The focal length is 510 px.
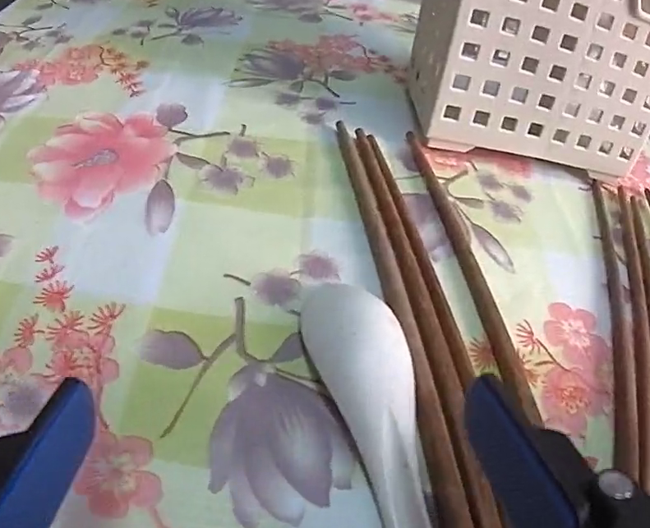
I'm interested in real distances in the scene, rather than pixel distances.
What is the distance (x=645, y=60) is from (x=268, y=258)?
8.90 inches

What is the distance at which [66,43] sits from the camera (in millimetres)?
312

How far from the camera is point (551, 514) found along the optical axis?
0.239ft

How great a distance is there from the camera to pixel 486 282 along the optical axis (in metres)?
0.209

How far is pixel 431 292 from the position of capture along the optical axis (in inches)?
8.03

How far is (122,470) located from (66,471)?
0.169 ft

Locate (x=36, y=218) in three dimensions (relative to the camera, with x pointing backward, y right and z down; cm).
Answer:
(-19.9, -12.8, -2.0)

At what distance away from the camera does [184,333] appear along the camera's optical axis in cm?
17.6

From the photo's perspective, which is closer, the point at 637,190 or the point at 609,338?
the point at 609,338

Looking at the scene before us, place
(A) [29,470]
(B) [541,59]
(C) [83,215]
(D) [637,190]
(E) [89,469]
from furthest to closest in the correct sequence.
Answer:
(D) [637,190] > (B) [541,59] > (C) [83,215] > (E) [89,469] > (A) [29,470]

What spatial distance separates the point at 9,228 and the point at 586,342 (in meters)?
0.261

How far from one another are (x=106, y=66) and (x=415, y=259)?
23.5cm

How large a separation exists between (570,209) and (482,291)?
10.2 centimetres

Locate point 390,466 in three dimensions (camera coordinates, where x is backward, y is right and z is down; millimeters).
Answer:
(-149, 21, 63)

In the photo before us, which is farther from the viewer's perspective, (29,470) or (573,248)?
(573,248)

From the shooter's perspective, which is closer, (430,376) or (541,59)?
(430,376)

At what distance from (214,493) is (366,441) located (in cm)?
4.9

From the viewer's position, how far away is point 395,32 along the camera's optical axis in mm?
387

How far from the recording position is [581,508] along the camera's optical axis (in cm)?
6.9

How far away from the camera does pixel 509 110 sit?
24.8cm

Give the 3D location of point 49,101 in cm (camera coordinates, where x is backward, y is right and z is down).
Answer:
(-26.0, -16.3, -9.7)

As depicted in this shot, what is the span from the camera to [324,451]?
0.157 metres

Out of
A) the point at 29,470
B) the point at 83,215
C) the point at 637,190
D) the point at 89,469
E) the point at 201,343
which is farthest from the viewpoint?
the point at 637,190
